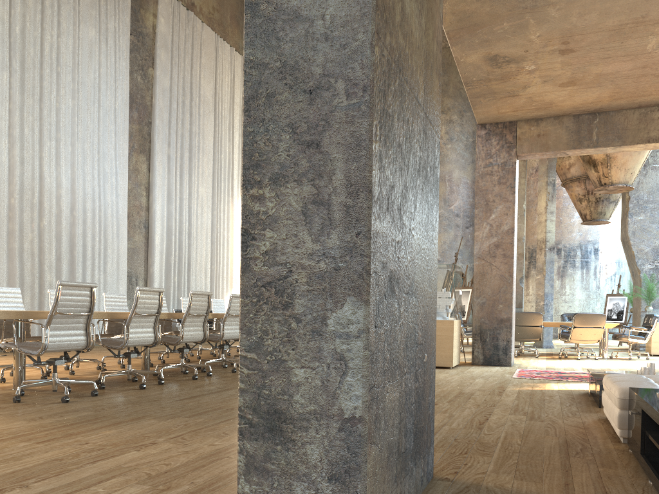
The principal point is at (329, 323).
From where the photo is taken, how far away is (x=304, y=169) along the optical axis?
1.76 m

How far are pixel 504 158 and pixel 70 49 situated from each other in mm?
8693

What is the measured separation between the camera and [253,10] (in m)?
1.82

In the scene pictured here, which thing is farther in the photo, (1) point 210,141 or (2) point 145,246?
(1) point 210,141

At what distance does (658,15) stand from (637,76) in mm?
1574

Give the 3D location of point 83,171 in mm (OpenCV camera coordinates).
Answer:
(-5038, -3121, 11605)

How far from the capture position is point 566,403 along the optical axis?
17.0ft

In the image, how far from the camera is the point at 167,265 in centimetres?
1424

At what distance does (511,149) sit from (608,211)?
9.45m

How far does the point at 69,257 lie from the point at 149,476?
989 centimetres

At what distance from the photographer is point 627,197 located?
562 inches

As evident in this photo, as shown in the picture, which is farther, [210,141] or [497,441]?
[210,141]

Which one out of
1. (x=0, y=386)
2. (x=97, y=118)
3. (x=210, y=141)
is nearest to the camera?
(x=0, y=386)

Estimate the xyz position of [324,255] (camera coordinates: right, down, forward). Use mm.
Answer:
(-17, -211, 1743)

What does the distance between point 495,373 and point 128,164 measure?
9713mm

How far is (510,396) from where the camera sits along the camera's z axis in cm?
557

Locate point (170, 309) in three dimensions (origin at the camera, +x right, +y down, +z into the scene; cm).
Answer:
(-401, -35, 1429)

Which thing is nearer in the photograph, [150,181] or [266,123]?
[266,123]

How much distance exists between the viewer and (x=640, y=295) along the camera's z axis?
13.3 m

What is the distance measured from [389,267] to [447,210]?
71.9 ft

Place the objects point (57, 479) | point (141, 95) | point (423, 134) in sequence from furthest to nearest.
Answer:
point (141, 95) → point (57, 479) → point (423, 134)

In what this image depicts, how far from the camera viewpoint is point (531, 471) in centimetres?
287

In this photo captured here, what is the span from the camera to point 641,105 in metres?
8.10
